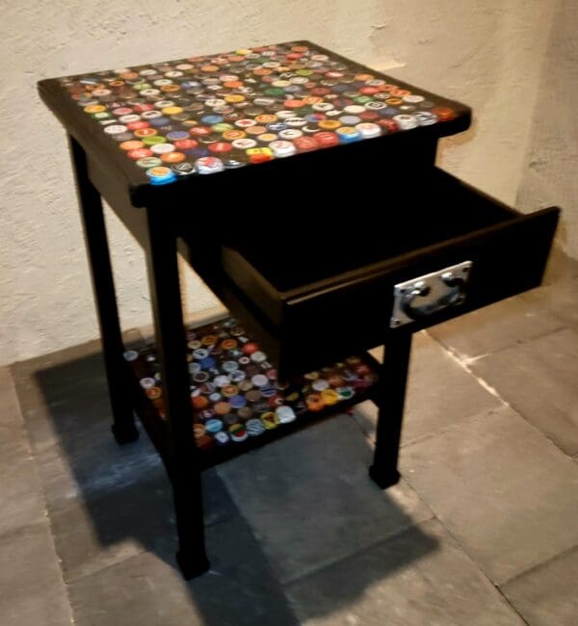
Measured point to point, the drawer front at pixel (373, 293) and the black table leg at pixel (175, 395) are 0.33 m apart.
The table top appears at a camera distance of 1.51 m.
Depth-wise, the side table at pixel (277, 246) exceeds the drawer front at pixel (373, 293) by 0.20 m.
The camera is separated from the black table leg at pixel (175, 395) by 1.51 m.
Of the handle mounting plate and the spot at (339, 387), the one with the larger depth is the spot at (339, 387).
